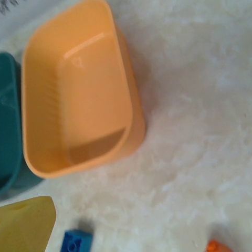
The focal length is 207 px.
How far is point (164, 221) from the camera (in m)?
0.248
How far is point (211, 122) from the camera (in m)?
0.257
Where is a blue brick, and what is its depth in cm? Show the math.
Position in the image: (76, 242)
Endpoints: (63, 240), (92, 240)
Span in pixels = 92 - 63 = 29 px
Real span ≈ 3.6 cm
Distance from the camera = focal length · real span / span in pixels = 207 · 3.6 / 29 = 25.7 cm
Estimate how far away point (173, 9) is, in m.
0.321
